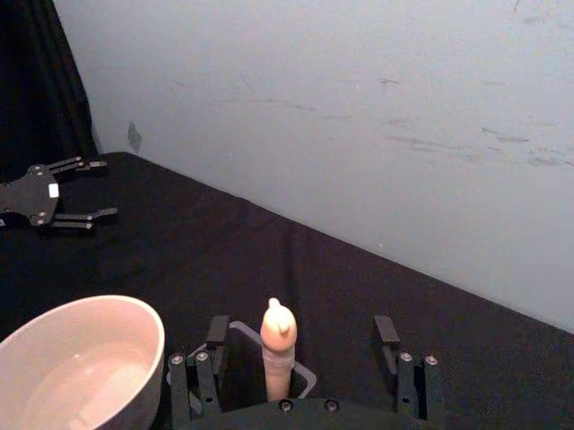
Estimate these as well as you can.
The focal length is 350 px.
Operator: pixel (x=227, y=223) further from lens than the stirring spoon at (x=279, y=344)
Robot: yes
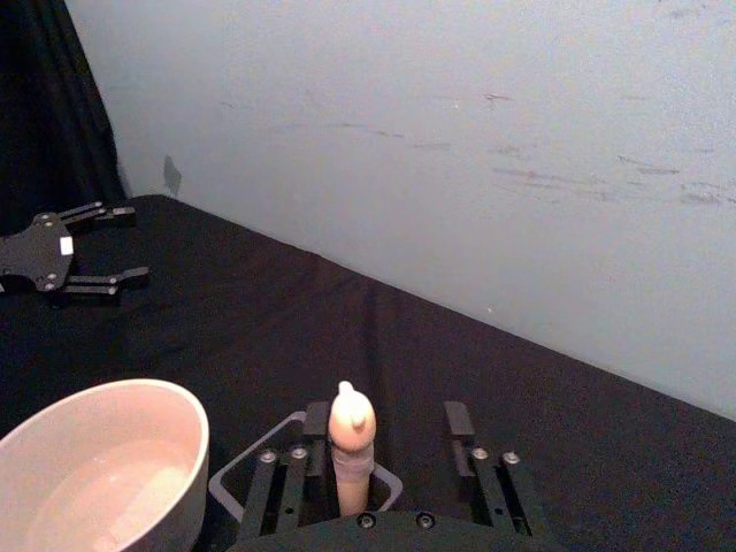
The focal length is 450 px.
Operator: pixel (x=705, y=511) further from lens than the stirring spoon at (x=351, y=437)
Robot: yes
